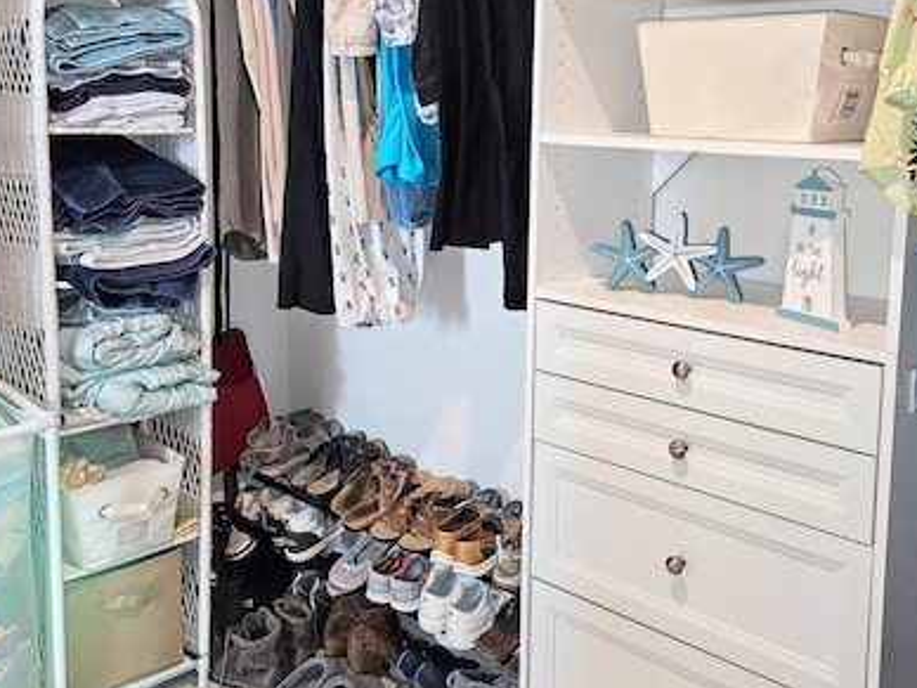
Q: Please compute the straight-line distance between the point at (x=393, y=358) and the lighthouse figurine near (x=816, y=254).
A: Approx. 131.1cm
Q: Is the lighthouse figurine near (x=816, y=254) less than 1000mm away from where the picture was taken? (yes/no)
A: No
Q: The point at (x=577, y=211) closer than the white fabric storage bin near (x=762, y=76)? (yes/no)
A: No
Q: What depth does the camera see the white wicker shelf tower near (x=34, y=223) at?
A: Approx. 236.9cm
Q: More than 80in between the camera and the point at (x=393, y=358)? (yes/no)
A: Yes
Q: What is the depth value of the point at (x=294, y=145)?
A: Approx. 245.4cm
